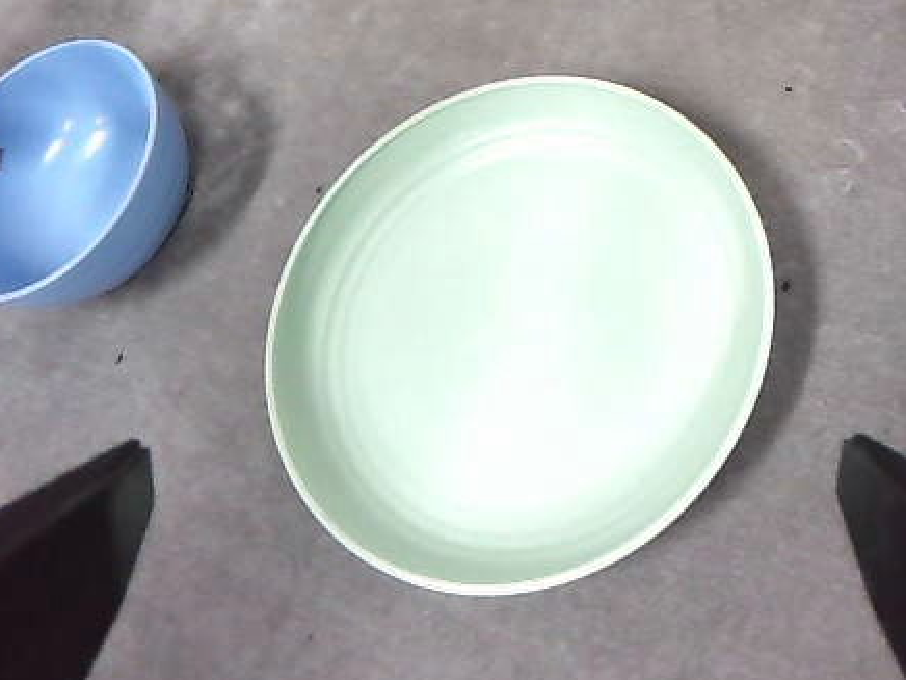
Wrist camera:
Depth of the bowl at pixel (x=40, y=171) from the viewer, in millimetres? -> Estimated at 486 millimetres.
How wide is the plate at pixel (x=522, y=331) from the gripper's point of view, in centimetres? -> Close to 19.1 centimetres.
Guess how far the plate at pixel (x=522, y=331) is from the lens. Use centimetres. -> Somewhere near 36.2 centimetres.
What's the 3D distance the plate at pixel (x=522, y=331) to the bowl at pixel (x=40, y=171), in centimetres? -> 28.4 centimetres
